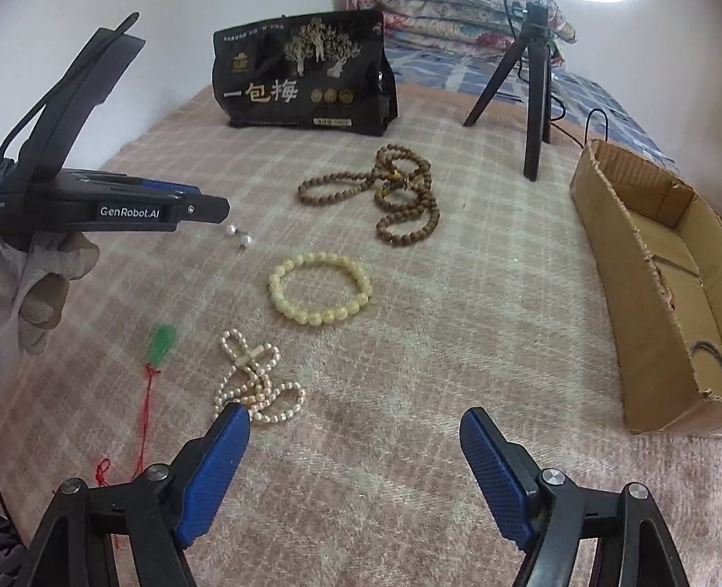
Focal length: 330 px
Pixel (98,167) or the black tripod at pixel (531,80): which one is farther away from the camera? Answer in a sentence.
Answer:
Of pixel (98,167) and the black tripod at pixel (531,80), the camera is farther from pixel (98,167).
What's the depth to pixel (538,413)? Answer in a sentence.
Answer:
Seen from the camera, pixel (538,413) lies at a depth of 14.6 cm.
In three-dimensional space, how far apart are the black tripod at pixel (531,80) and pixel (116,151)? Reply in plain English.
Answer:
Straight-line distance, the black tripod at pixel (531,80) to pixel (116,151): 60.6 cm.
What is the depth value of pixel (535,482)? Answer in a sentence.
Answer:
Measured from the camera, pixel (535,482) is 6.6 cm away.
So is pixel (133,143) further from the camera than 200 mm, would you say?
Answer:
yes
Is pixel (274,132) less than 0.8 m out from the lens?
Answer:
yes
